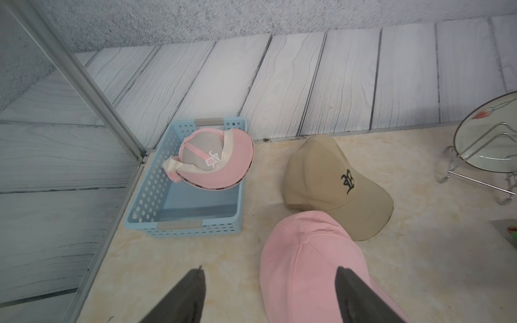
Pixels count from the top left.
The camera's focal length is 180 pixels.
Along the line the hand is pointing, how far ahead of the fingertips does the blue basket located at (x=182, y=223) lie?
190 millimeters in the pointing direction.
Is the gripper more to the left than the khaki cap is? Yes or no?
yes
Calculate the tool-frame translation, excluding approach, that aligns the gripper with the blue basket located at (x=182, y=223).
Move 150 millimeters to the left and 140 millimeters down.
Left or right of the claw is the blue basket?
Going by the photo, left.
